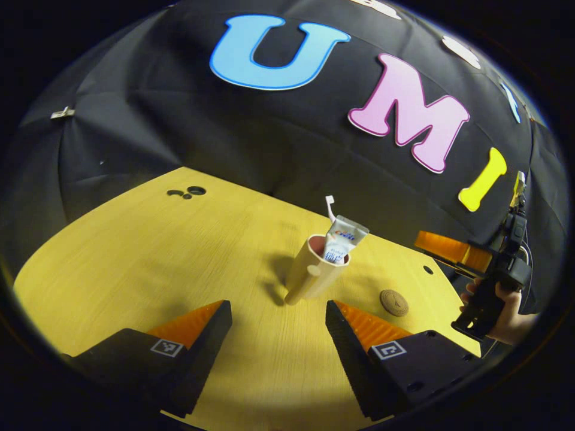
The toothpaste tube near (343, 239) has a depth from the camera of 249 mm.
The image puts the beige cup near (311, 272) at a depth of 228 mm.
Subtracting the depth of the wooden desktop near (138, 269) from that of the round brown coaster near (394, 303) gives 131 mm.
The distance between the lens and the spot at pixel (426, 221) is 545 mm.
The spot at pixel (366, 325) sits 98 mm from the camera.
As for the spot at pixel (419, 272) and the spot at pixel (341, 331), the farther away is the spot at pixel (419, 272).
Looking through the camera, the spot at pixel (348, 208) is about 581 mm away.
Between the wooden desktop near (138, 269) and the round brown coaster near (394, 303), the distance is 513 mm.
